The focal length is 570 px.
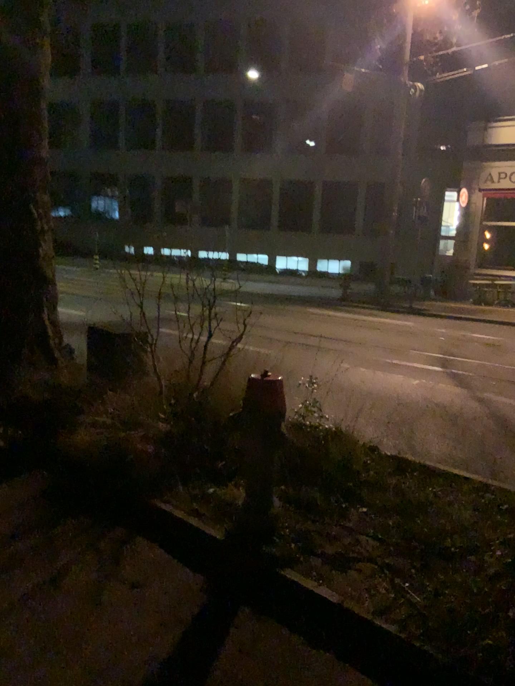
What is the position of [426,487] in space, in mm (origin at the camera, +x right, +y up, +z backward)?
(953, -854, -3205)

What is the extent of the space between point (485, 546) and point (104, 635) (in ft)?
5.12

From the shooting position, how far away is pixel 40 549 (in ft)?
8.98

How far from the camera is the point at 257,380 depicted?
106 inches

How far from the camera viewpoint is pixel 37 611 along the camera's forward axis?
229 cm

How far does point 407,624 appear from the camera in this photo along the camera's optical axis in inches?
85.0

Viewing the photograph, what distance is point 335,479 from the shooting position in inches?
130

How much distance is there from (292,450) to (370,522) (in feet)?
2.49

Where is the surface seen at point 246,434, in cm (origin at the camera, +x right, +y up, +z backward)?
(-5, -48, -277)

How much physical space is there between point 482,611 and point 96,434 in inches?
94.1

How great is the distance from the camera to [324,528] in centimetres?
282

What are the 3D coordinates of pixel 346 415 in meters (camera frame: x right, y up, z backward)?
(0.60, -0.53, -3.80)

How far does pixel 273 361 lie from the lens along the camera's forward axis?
412cm

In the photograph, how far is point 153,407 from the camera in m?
3.94

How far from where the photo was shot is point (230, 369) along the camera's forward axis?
4055 millimetres
